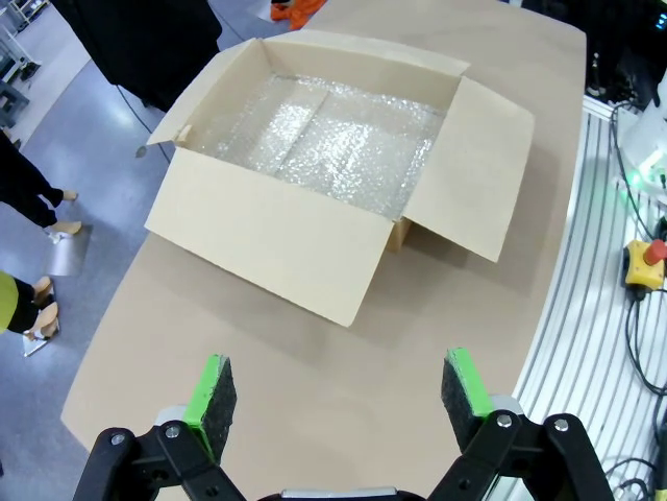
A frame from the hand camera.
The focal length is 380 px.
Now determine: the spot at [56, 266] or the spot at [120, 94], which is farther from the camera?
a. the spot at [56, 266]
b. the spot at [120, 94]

b

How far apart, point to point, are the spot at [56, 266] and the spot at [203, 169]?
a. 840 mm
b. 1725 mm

b

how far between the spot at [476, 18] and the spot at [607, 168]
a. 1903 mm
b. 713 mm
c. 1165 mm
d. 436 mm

d

